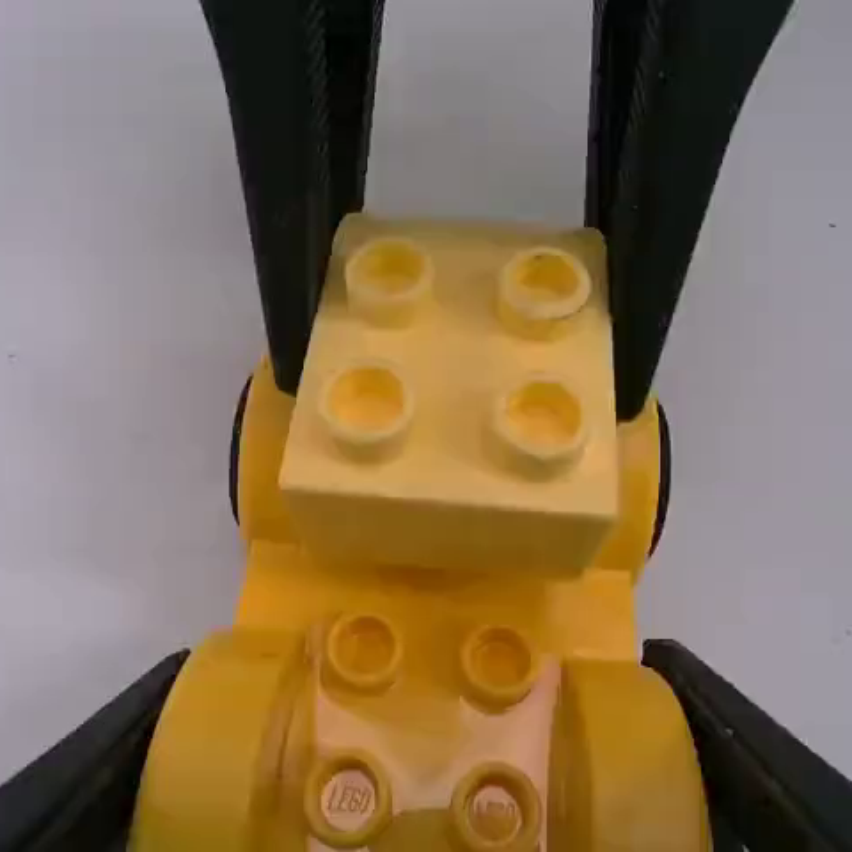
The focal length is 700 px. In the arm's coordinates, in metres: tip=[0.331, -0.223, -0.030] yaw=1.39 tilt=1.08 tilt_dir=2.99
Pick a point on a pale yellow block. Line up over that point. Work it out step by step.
Pale yellow block: at (448, 481)
Where the gripper would land: (421, 684)
Gap right in the image ≈ 0.005 m
Gap up in the image ≈ 0.010 m
Image right, in the arm's axes = (cos(yaw), sin(yaw)) = (cos(1.39), sin(1.39)) = (0.180, 0.984)
Image up, in the arm's axes = (-sin(yaw), cos(yaw)) = (-0.984, 0.180)
Move = gap right × image right + gap up × image up = 0.005 × (0.180, 0.984) + 0.010 × (-0.984, 0.180) = (-0.009, 0.007) m
Goal = tip + move = (0.331, -0.223) + (-0.009, 0.007) = (0.322, -0.216) m
Length of the move = √((-0.009)² + 0.007²) = 0.011 m
Already lined up (within 0.02 m)? 0.011 < 0.02, so yes
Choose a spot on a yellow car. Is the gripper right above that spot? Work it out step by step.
Yellow car: at (435, 600)
Where the gripper would land: (421, 684)
Gap right in the image ≈ 0.002 m
Gap up in the image ≈ 0.009 m
Image right, in the arm's axes = (cos(yaw), sin(yaw)) = (cos(1.39), sin(1.39)) = (0.180, 0.984)
Image up, in the arm's axes = (-sin(yaw), cos(yaw)) = (-0.984, 0.180)
Move = gap right × image right + gap up × image up = 0.002 × (0.180, 0.984) + 0.009 × (-0.984, 0.180) = (-0.008, 0.004) m
Goal = tip + move = (0.331, -0.223) + (-0.008, 0.004) = (0.323, -0.219) m
Length of the move = √((-0.008)² + 0.004²) = 0.009 m
Lined up (within 0.02 m)? 0.009 < 0.02, so yes
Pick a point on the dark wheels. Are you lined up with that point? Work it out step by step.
Dark wheels: at (664, 483)
Where the gripper would land: (421, 684)
Gap right in the image ≈ 0.036 m
Gap up in the image ≈ 0.025 m
Image right, in the arm's axes = (cos(yaw), sin(yaw)) = (cos(1.39), sin(1.39)) = (0.180, 0.984)
Image up, in the arm's axes = (-sin(yaw), cos(yaw)) = (-0.984, 0.180)
Move = gap right × image right + gap up × image up = 0.036 × (0.180, 0.984) + 0.025 × (-0.984, 0.180) = (-0.018, 0.040) m
Goal = tip + move = (0.331, -0.223) + (-0.018, 0.040) = (0.313, -0.183) m
Length of the move = √((-0.018)² + 0.040²) = 0.044 m
Lined up (within 0.02 m)? 0.044 ≥ 0.02, so no
